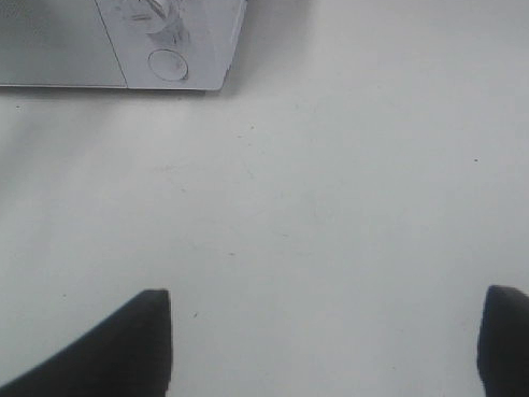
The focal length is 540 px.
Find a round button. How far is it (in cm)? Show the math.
Position in the image: (167, 62)
Edge pixels: (149, 65), (187, 65)
Span in pixels = 187 − 149 = 38 px
Actual span ≈ 3.5 cm
Depth = focal length × actual span / span in pixels = 540 × 3.5 / 38 = 49.7 cm
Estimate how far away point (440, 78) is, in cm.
56.1
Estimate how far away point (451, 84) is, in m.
0.56
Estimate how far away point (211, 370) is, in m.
0.36
